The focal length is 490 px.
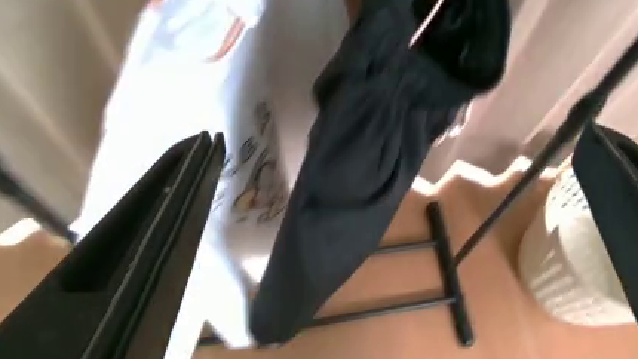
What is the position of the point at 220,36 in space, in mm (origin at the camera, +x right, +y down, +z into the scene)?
(-79, -117, 399)

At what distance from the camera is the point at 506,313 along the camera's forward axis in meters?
1.261

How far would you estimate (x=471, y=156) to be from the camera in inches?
52.96

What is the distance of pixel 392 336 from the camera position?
1241mm

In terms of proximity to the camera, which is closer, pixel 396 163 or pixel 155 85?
pixel 155 85

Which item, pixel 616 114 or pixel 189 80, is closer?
pixel 189 80

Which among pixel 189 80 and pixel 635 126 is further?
pixel 635 126

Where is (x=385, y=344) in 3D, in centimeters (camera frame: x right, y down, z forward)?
(17.4, 42.2, 123.2)

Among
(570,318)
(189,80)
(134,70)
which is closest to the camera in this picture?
(134,70)

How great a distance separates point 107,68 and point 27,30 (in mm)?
122

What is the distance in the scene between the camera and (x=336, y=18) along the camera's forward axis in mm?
649

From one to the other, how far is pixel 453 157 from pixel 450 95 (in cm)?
95.5

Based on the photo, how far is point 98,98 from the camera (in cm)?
85.9

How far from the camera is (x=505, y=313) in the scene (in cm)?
126.1

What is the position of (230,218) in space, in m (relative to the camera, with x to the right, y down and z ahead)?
(-0.108, 0.049, 0.624)

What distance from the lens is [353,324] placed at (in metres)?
1.257

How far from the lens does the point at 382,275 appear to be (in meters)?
1.309

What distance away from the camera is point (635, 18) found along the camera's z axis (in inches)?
32.96

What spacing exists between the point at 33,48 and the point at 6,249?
86.0 cm

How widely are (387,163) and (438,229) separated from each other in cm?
101.5

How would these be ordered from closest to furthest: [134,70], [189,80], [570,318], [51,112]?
[134,70], [189,80], [51,112], [570,318]

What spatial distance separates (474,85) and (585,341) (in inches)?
43.58

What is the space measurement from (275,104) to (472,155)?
0.899 meters
